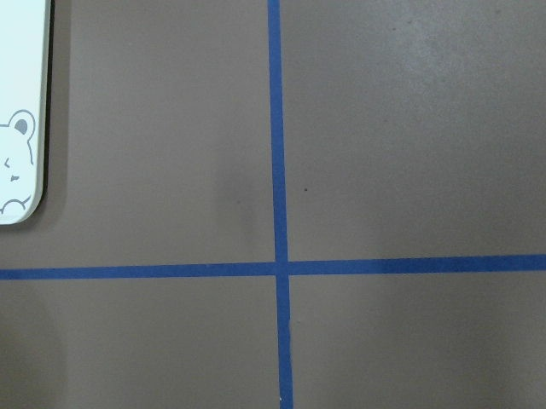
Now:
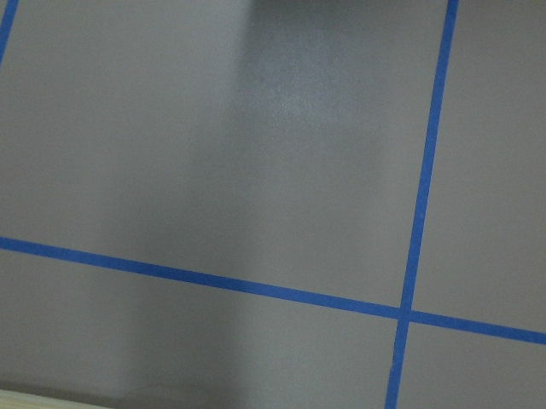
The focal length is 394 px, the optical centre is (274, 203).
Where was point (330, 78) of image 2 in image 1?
out of view
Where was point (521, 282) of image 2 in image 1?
out of view
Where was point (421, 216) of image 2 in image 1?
out of view
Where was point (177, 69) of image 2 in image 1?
[524, 16]
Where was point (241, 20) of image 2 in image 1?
out of view
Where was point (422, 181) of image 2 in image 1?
out of view
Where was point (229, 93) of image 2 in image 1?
out of view
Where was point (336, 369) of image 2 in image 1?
out of view
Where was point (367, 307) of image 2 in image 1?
out of view
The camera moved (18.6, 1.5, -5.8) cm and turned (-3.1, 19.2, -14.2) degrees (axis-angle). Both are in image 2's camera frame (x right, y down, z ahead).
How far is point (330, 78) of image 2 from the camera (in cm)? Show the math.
Same point in image 1: out of view, so can't triangulate
Estimated depth ≈ 36.0 cm
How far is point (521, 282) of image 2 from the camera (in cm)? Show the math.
Same point in image 1: out of view, so can't triangulate
Estimated depth ≈ 35.4 cm
